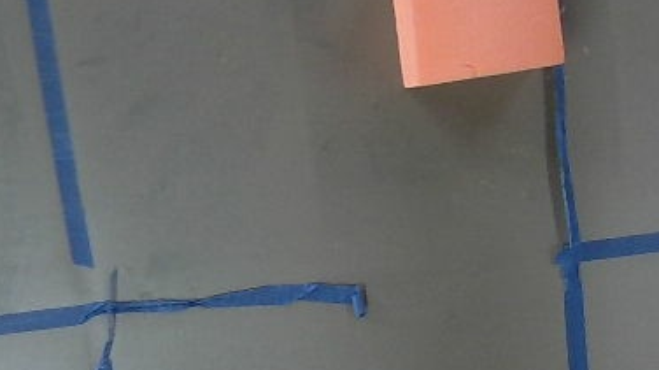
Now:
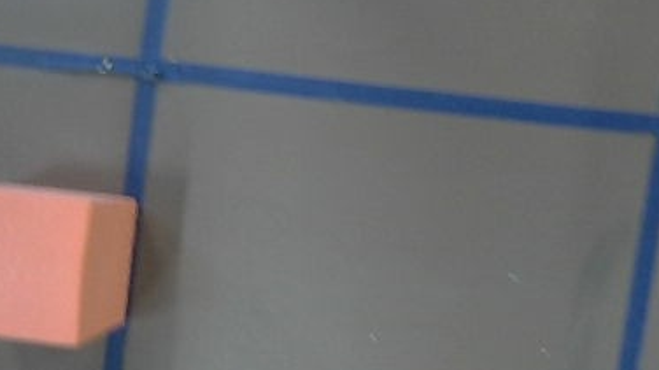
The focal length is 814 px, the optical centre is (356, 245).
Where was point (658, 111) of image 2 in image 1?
out of view
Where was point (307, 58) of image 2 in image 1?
out of view
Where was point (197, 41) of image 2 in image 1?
out of view
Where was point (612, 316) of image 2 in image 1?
[15, 12]
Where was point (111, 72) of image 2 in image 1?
out of view
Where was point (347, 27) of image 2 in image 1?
out of view
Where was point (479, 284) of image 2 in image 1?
out of view
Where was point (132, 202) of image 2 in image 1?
out of view
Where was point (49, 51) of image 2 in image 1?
out of view
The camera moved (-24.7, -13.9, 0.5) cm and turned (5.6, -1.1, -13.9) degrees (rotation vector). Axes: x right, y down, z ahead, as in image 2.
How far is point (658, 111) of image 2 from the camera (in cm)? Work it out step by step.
Match in image 1: out of view, so can't triangulate
Estimated depth: about 37.8 cm
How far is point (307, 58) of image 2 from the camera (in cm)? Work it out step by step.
Match in image 1: out of view, so can't triangulate
Estimated depth: about 38.1 cm
